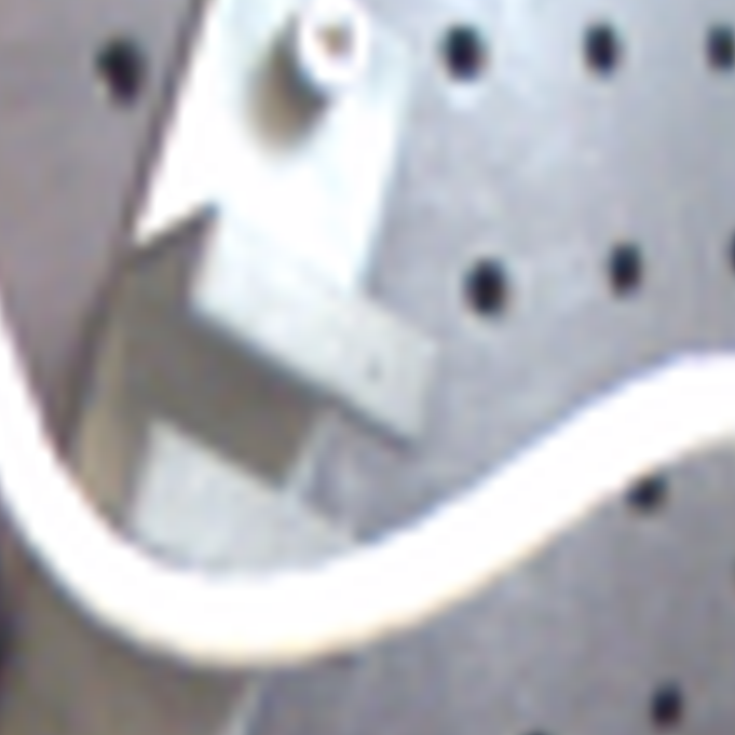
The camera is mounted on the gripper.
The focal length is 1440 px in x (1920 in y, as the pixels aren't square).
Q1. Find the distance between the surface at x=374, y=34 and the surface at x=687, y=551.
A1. That's roughly 6.9 cm.

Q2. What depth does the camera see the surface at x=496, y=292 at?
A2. I'd say 18.1 cm.

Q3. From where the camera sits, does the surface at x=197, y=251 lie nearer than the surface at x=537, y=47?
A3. Yes.

